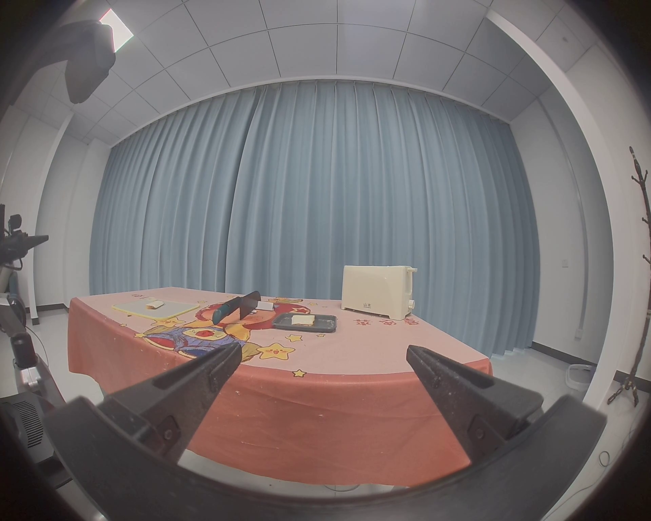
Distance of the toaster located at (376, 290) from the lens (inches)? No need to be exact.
Approx. 21 inches

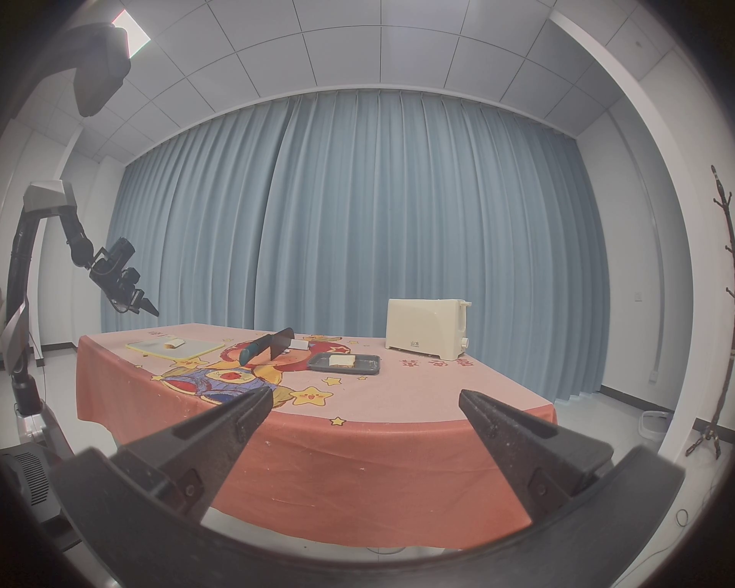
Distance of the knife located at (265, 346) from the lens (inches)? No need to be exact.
Approx. 15 inches

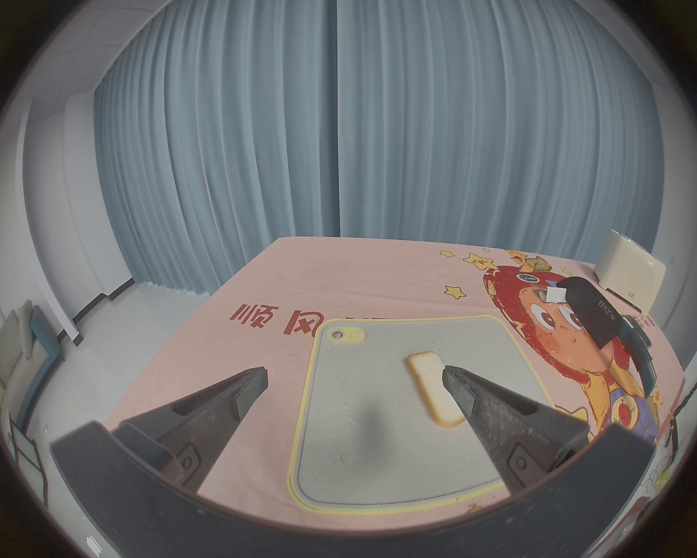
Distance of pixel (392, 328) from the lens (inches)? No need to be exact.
Approx. 9 inches

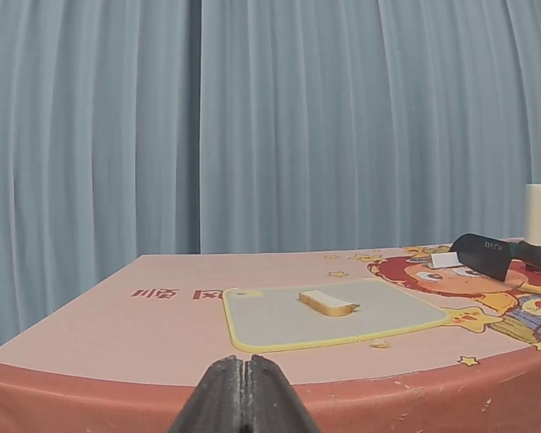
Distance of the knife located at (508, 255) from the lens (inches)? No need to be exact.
Approx. 18 inches

